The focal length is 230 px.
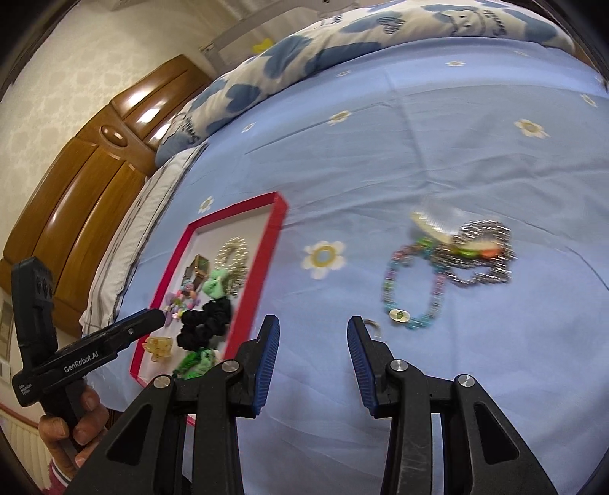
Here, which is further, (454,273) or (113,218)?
(113,218)

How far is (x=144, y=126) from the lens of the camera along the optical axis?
0.854 m

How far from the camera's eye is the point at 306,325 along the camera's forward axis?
0.199 m

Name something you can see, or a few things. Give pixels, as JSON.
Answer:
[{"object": "pastel bead necklace", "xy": [411, 289]}]

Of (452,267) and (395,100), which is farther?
(395,100)

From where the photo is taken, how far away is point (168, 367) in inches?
9.96

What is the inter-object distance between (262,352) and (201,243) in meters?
0.336

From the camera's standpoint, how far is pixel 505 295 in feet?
0.415

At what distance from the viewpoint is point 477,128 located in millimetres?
209

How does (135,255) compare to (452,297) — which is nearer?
(452,297)

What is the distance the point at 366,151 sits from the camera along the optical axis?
284 mm

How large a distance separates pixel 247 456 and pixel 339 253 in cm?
21.0

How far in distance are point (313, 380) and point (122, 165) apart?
3.967 ft

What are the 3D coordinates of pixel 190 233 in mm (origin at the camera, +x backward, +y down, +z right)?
(-390, -52, -218)

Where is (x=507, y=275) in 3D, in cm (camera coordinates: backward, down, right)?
(-13.2, 1.1, 15.0)

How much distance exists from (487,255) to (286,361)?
0.613 feet

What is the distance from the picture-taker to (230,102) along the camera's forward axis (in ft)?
2.257

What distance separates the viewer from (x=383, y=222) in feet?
0.712
